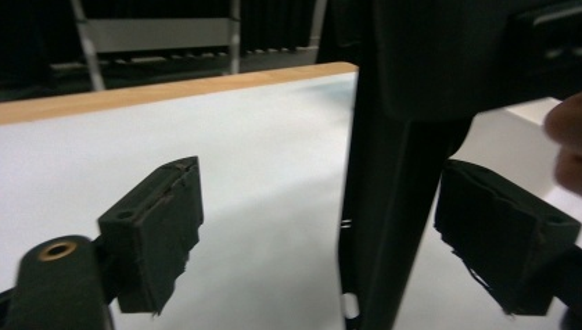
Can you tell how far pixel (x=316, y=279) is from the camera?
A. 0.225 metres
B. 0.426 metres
A. 0.225 metres
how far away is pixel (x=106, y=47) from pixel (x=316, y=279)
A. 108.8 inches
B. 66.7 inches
B. 66.7 inches
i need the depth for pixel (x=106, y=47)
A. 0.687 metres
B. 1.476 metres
B. 1.476 metres
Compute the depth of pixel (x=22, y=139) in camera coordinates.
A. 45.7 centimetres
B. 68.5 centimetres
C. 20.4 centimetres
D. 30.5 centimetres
D. 30.5 centimetres
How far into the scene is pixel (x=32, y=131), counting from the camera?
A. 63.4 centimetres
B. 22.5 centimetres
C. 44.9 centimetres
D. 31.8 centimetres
D. 31.8 centimetres
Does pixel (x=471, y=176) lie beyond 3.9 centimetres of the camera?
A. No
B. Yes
B. Yes
